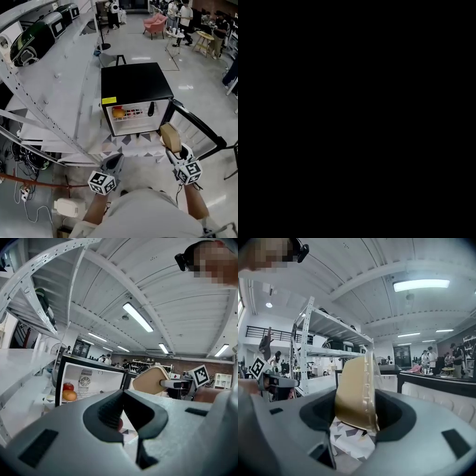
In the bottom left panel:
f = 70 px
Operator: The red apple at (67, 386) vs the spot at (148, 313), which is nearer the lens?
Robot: the red apple at (67, 386)
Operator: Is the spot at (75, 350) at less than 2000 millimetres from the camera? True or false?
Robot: false
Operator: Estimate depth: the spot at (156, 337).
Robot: 290 centimetres
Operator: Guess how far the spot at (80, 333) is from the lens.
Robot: 433 centimetres
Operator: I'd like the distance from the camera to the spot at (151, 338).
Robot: 316 centimetres
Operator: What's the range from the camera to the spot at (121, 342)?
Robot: 484 centimetres
